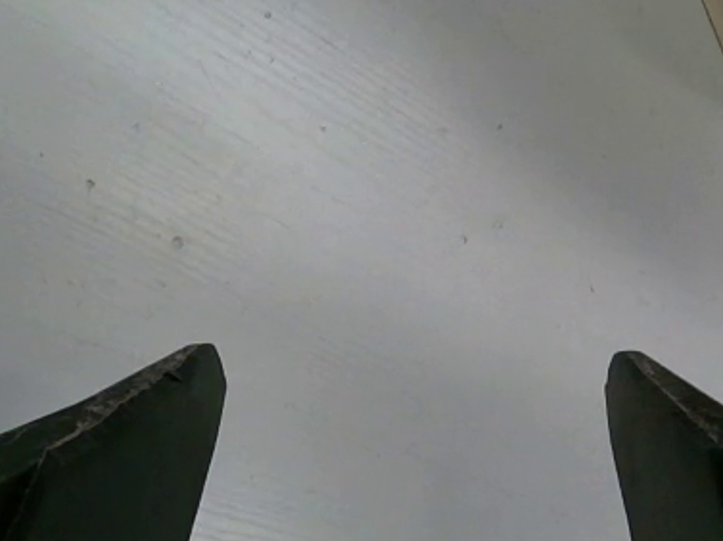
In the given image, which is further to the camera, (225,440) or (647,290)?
(647,290)

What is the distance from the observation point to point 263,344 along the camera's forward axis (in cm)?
29.1

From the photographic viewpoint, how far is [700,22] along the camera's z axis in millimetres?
409

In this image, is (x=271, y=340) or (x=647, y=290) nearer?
(x=271, y=340)

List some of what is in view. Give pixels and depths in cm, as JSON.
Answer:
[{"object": "table", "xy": [415, 367], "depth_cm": 32.1}]

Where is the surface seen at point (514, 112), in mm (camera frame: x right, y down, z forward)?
(72, -74, 347)

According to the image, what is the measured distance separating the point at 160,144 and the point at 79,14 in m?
0.049

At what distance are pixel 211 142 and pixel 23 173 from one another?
0.063 metres

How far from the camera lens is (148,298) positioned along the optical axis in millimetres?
272

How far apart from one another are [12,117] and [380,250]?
0.460 feet

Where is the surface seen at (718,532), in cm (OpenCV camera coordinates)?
(4.2, 3.1, 8.5)

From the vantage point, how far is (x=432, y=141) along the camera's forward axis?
326 mm

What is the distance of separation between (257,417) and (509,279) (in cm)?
13.1

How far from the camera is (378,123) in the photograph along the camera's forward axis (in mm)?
314

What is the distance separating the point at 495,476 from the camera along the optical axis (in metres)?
0.340

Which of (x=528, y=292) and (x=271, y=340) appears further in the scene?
(x=528, y=292)

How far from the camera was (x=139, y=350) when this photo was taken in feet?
0.886

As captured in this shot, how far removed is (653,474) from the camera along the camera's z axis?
4.40 inches
